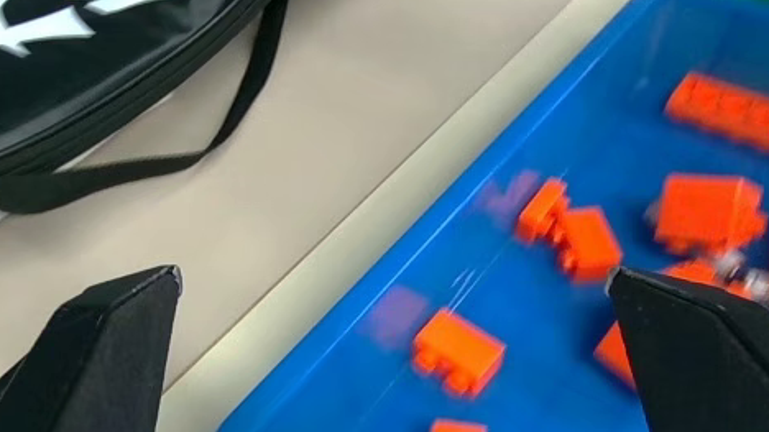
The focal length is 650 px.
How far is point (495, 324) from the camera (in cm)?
26.0
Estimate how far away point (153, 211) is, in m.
0.303
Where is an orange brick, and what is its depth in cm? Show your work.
Position in the image: (454, 349)
Opposite edges: (419, 331), (492, 377)
Size in the image = √((492 − 419)² + (377 − 331)²) = 86 px
Real size ≈ 3.0 cm
Distance from the camera = focal length × real size ÷ size in the image = 650 × 3.0 ÷ 86 = 22.7 cm
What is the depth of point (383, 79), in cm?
37.7
